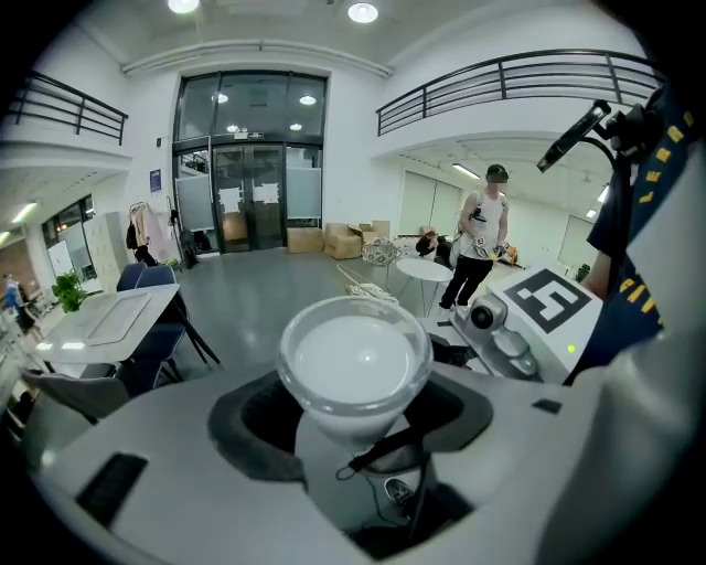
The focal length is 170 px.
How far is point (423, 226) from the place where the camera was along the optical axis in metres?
5.786

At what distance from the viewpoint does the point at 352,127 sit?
330.2cm

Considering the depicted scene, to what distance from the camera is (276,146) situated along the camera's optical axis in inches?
121.88

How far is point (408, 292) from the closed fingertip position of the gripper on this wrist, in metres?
2.696

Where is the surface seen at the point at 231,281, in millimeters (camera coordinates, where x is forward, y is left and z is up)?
(2439, 2048, -55)

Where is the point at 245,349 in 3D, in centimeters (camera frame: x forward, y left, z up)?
(136.3, 102.8, -67.6)

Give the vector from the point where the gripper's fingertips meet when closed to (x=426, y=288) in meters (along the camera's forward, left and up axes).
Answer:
(2.685, -1.285, -0.121)

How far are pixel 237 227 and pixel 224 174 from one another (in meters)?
1.295

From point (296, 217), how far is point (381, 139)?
2.966 metres

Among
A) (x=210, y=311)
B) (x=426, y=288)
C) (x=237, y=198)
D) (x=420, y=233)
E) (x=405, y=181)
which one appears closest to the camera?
(x=210, y=311)

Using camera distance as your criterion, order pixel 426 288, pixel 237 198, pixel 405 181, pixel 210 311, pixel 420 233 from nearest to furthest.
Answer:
pixel 210 311, pixel 426 288, pixel 237 198, pixel 405 181, pixel 420 233

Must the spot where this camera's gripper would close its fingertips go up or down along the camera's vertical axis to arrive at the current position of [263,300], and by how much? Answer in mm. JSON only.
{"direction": "down", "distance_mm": 247}

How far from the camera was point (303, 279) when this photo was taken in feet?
8.890

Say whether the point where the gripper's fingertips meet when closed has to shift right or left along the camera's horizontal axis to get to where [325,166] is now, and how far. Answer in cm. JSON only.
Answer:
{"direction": "left", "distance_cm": 66.1}

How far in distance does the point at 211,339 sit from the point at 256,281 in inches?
50.43

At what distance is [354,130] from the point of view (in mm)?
3364

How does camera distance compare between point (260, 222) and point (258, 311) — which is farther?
point (260, 222)

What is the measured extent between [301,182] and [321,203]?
742 millimetres

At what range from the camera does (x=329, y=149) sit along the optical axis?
3.393 meters

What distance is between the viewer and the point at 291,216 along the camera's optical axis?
400.5 centimetres

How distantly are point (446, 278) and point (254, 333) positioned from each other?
1910mm

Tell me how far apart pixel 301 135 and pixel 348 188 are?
69.68 inches

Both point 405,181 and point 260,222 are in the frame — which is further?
point 405,181

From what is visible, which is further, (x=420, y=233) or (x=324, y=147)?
(x=420, y=233)

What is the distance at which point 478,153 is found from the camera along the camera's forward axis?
2591mm

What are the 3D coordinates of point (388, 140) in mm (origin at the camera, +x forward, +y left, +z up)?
(3232, -846, 3266)

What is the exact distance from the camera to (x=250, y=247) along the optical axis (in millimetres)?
3833
